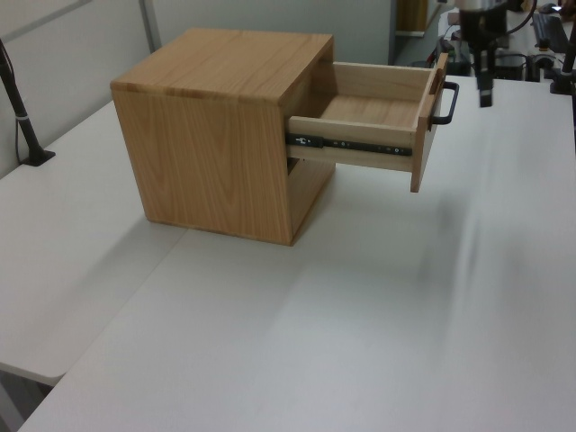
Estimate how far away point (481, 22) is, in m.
0.885
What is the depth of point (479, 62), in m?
0.923
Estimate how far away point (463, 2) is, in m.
0.877
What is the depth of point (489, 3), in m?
0.861
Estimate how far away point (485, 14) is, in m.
0.878
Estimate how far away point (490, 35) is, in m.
0.893
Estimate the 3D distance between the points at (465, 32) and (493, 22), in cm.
4.6
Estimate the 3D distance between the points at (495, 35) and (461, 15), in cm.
6.5
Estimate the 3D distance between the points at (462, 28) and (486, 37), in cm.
4.4
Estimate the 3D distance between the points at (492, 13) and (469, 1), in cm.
4.4
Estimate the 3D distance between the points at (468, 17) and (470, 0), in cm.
3.1
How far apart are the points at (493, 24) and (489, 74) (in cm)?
7.7
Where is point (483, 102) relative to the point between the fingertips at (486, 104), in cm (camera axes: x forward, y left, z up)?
-1.5, 1.0, 0.2
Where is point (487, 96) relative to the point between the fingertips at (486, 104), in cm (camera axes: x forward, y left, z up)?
-2.2, 0.7, 1.0
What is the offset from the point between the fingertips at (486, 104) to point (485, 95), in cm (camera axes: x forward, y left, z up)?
-2.2, 1.0, 1.1
